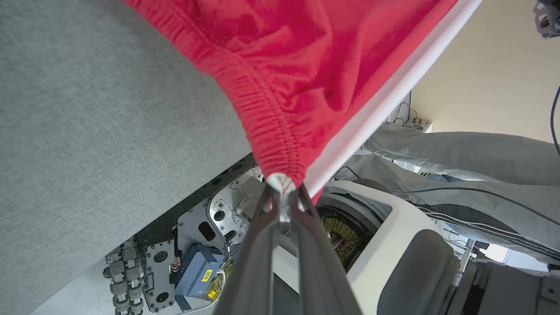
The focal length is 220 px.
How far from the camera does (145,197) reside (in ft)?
0.563

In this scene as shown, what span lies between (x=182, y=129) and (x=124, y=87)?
0.047 m

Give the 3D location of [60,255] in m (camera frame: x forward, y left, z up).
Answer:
(0.148, 0.162, -0.077)

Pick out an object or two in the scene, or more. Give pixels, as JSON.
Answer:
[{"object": "gathered red waistband", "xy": [262, 114]}]

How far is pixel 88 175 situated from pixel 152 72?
0.082 meters

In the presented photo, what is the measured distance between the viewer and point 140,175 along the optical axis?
163mm

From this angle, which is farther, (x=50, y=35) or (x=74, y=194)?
(x=74, y=194)

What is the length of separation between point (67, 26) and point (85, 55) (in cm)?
1.5

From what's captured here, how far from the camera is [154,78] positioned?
0.461ft

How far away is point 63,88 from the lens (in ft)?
0.378

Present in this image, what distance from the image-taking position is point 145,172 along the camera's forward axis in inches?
6.45

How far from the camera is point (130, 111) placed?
141mm

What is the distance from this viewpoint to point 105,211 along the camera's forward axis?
15.7 cm

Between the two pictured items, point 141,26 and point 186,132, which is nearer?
point 141,26

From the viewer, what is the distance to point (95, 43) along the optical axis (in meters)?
0.115

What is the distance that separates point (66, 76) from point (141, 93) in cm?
3.7

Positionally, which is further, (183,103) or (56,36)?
(183,103)

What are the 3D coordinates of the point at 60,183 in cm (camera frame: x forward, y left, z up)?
(13.3, 14.3, -2.1)
